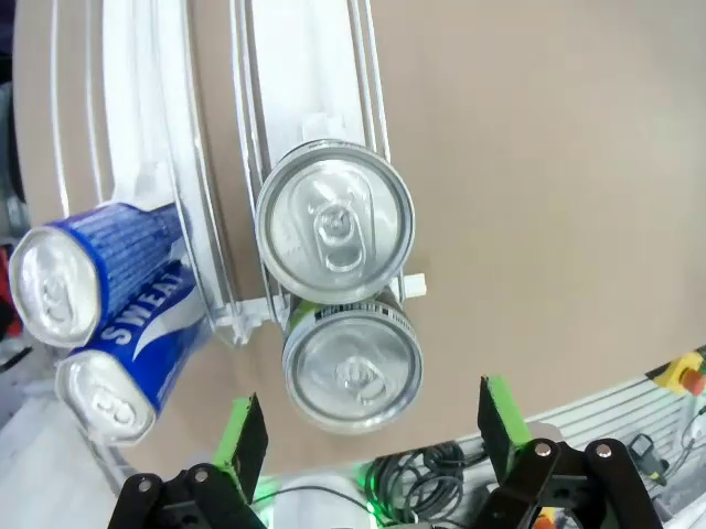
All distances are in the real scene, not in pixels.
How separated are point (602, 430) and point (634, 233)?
42.9 centimetres

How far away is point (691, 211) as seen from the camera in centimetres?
31.3

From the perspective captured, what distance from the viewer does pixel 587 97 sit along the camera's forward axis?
0.268 metres

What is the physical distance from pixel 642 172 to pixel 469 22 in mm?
207

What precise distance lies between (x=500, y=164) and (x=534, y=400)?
0.225 metres

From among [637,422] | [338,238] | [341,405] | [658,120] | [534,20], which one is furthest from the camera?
[637,422]

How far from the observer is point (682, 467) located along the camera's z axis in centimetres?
66.7

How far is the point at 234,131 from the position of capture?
0.816 ft

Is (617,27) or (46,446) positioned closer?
(617,27)

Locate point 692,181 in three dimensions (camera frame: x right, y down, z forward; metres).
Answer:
(0.345, -0.108, 0.302)

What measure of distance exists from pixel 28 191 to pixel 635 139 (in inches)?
20.62

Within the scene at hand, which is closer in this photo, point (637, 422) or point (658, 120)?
point (658, 120)

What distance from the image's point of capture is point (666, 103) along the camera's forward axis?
0.901 ft

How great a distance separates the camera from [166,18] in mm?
213

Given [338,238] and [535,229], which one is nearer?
[338,238]

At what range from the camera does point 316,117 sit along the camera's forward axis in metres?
0.249

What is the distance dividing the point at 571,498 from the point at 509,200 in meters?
0.243

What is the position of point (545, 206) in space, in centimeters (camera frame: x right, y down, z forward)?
(14.8, -6.3, 29.3)

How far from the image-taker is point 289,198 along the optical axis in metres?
0.128

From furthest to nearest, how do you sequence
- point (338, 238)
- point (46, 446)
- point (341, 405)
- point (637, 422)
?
1. point (46, 446)
2. point (637, 422)
3. point (341, 405)
4. point (338, 238)

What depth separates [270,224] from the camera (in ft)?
0.428

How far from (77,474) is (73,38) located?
5.311ft

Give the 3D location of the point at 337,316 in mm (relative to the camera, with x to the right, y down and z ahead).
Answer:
(-9, 11, 142)
